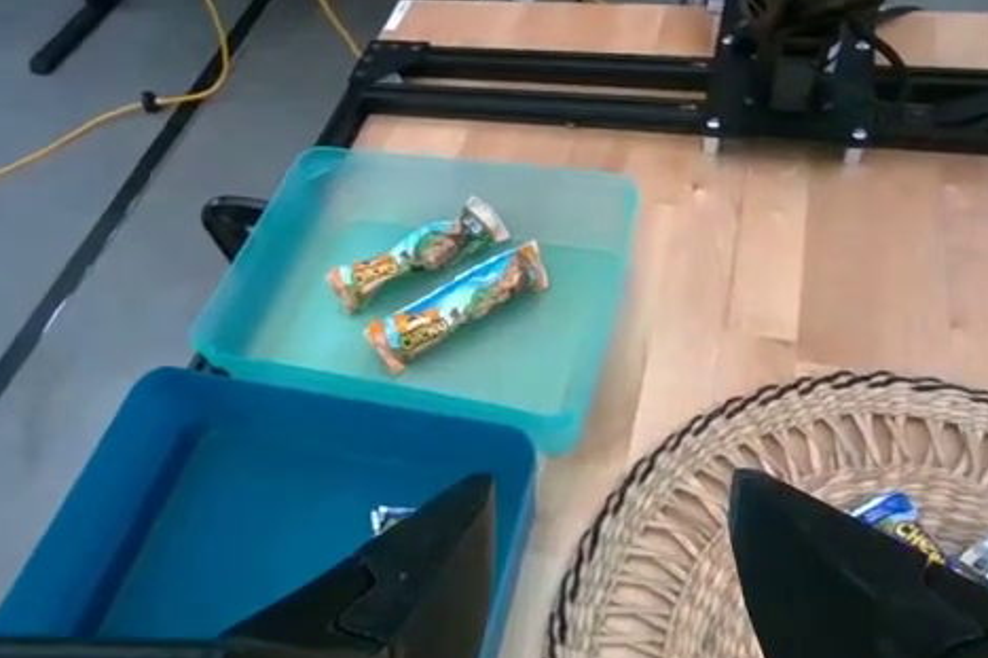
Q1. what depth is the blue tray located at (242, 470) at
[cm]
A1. about 45.4 cm

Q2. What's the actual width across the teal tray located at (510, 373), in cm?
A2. about 25.9 cm

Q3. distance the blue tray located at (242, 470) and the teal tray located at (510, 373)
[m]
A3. about 0.190 m

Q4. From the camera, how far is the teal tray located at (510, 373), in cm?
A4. about 46.6 cm

